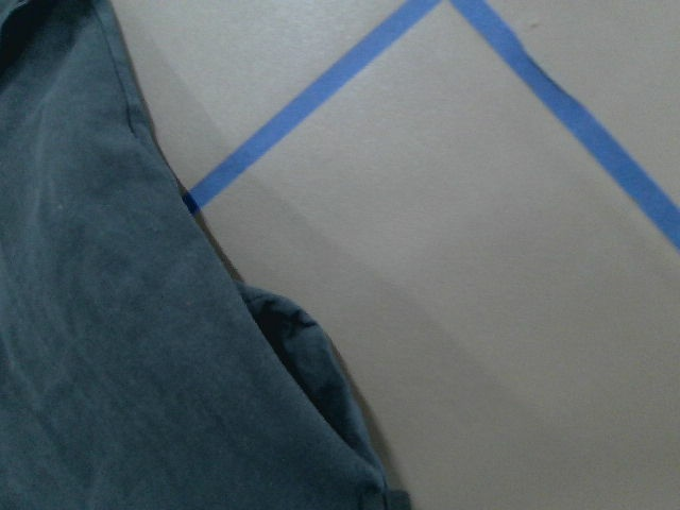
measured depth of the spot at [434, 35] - 7.8 inches.
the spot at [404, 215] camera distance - 7.7 inches.
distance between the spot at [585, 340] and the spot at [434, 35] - 5.2 inches.
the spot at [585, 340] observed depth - 7.0 inches.
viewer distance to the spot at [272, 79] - 8.3 inches.
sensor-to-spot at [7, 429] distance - 8.7 inches.
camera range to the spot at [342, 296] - 7.8 inches.
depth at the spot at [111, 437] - 8.0 inches.
